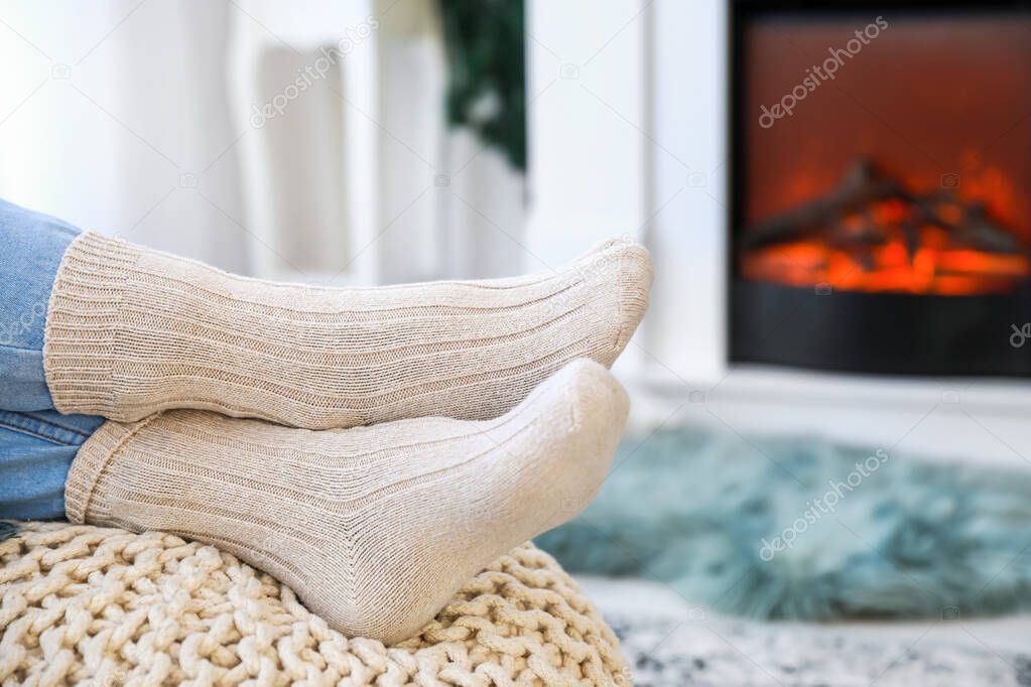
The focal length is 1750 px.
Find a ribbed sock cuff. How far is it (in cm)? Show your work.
Pixel: (87, 322)
Edges: (75, 411), (99, 234)
Apparent size = sqrt((99 - 75)^2 + (411 - 234)^2) = 179 px
Actual size: about 11.0 cm
Distance = focal length * actual size / apparent size = 1750 * 11.0 / 179 = 107.5 cm
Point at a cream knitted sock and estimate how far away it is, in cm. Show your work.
Pixel: (324, 336)
Edges: (43, 350), (633, 328)
Apparent size = sqrt((633 - 43)^2 + (350 - 328)^2) = 590 px
Actual size: about 36.8 cm
Distance = focal length * actual size / apparent size = 1750 * 36.8 / 590 = 109.2 cm
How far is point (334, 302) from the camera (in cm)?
111.2
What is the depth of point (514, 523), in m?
1.00
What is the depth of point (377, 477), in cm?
104.7
